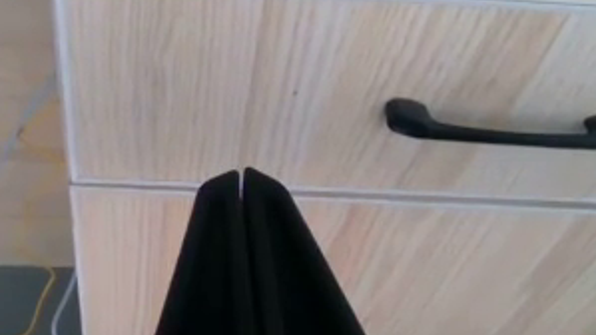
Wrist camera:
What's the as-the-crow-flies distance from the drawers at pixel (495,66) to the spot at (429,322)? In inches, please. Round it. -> Around 9 in, point to point.
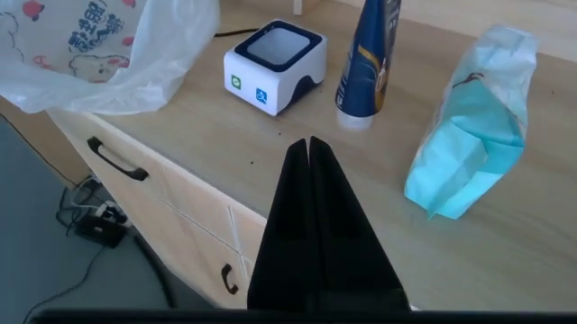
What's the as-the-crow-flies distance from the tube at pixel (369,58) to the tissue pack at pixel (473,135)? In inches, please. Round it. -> Around 5 in, point to point.
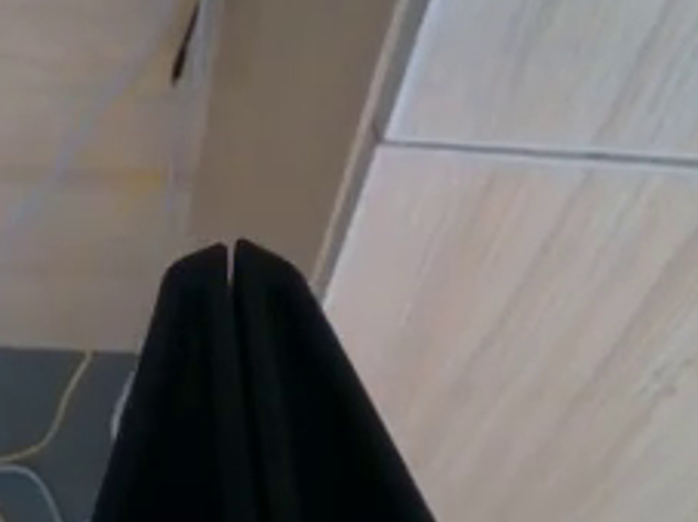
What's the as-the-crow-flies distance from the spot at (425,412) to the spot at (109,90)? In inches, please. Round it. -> Around 20 in, point to point.
